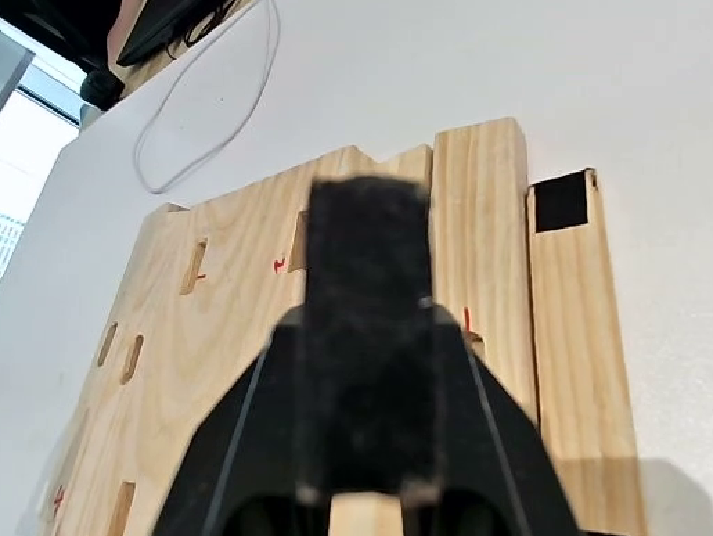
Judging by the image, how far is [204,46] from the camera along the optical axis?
1.542 feet

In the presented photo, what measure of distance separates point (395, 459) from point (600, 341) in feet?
0.31

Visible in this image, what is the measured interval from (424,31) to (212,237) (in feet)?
0.57

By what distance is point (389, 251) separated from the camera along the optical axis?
0.08 m

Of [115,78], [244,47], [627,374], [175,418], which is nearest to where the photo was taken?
[627,374]

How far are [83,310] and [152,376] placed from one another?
0.20 meters

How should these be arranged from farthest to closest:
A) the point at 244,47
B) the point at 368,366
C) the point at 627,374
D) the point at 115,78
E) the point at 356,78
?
the point at 115,78
the point at 244,47
the point at 356,78
the point at 627,374
the point at 368,366

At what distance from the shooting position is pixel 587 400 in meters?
0.12

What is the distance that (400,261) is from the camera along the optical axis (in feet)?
0.25

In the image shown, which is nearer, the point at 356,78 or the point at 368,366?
the point at 368,366

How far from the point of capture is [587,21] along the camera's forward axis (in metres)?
0.18

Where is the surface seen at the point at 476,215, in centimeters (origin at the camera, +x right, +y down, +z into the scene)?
(4.6, -2.0, 15.8)

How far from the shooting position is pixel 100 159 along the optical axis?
1.736ft

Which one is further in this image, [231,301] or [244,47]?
[244,47]

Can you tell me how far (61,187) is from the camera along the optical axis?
23.02 inches

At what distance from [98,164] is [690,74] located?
0.58 meters

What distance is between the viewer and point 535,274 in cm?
14.4

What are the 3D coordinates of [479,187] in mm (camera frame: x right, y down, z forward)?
(48, -31, 163)

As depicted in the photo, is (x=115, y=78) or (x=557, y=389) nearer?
(x=557, y=389)

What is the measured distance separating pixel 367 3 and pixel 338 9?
0.03 meters

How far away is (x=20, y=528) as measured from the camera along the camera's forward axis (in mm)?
301

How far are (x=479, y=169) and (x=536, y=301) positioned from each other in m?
0.06

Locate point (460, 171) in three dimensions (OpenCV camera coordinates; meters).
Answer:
(0.042, -0.039, 0.171)
